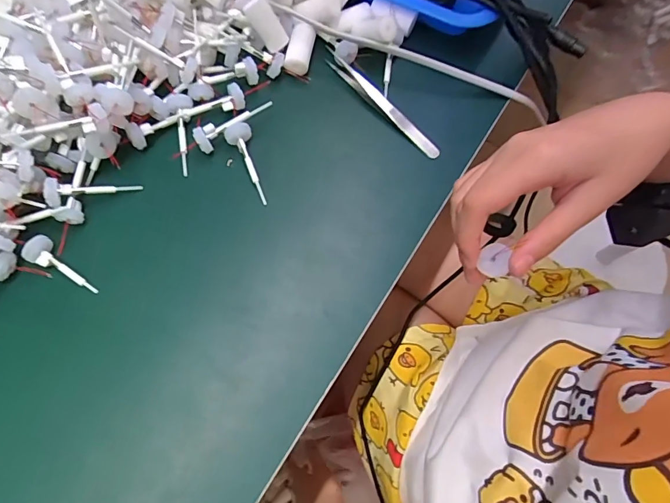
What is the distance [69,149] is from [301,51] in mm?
205

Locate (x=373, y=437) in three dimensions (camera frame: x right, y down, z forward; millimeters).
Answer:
(44, 218, 493)

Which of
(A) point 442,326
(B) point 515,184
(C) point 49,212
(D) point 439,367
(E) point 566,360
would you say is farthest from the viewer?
(A) point 442,326

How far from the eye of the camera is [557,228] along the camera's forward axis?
0.26 metres

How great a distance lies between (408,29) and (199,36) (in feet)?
0.60

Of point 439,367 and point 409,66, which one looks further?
point 439,367

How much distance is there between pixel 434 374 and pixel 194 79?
36.9 cm

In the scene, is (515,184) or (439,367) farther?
(439,367)

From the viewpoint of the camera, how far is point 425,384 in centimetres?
45.8

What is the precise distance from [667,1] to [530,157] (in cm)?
167.6

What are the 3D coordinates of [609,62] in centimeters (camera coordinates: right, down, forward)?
(85.1, -58.7, 146.0)

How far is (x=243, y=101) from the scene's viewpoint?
35.5 cm

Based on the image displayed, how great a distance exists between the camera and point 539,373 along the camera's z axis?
0.41m

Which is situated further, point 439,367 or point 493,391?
point 439,367

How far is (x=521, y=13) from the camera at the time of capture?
36.1 centimetres

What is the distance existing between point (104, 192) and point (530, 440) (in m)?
0.41

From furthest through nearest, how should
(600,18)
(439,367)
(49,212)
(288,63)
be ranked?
(600,18) → (439,367) → (288,63) → (49,212)

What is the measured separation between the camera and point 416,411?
44.8 centimetres

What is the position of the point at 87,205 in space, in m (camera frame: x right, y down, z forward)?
(-0.193, -0.035, 0.316)

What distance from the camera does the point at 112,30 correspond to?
31.7 centimetres

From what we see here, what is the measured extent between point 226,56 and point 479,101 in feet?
0.73

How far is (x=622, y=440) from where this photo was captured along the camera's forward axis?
0.27 m

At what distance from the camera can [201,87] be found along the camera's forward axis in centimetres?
34.7
